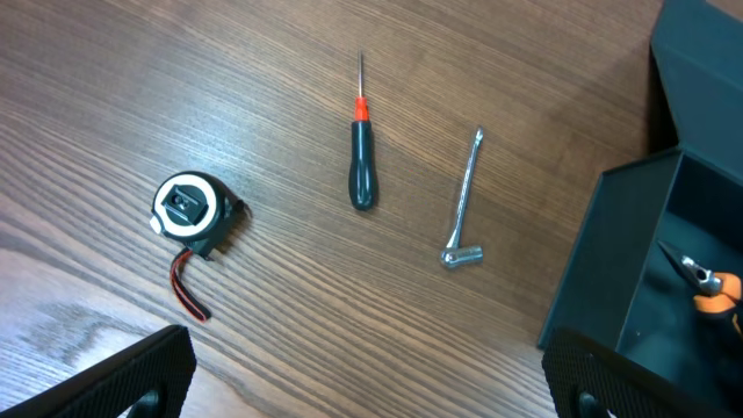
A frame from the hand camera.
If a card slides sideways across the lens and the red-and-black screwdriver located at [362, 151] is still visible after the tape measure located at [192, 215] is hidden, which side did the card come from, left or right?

Left.

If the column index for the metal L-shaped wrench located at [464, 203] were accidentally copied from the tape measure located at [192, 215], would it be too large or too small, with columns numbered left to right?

Too small.

